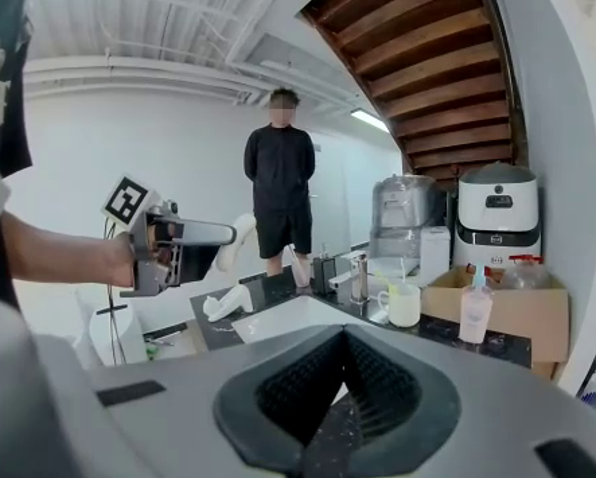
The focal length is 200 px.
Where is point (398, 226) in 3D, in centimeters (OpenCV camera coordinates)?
(80.0, -9.4, 148.4)

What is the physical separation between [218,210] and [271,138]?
1.17 m

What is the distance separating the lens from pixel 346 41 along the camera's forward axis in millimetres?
1230

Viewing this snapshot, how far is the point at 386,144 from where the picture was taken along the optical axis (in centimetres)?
415.2

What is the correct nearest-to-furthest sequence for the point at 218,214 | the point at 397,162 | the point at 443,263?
1. the point at 443,263
2. the point at 218,214
3. the point at 397,162

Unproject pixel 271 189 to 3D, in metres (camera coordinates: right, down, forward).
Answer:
(-0.214, -0.381, 1.574)

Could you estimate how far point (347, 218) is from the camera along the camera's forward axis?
3.53 meters

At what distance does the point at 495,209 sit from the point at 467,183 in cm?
25.7

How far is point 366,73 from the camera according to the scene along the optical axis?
1461 mm

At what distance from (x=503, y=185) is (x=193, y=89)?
114.78 inches

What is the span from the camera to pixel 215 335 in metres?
0.56

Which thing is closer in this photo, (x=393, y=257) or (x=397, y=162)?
(x=393, y=257)

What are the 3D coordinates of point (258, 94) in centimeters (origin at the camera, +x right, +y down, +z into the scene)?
(-53.9, -169.4, 216.0)

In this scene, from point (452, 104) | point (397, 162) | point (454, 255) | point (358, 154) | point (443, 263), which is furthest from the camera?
point (397, 162)

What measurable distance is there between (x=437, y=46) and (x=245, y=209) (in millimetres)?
2536

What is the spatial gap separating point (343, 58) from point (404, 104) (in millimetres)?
729

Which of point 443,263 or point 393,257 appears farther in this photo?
point 393,257

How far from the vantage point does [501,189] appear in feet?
2.59

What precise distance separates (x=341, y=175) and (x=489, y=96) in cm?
252.9

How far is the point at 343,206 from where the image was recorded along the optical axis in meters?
3.47

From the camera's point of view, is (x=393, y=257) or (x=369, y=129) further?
(x=369, y=129)

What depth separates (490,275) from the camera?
32.24 inches

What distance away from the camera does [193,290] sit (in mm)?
2212
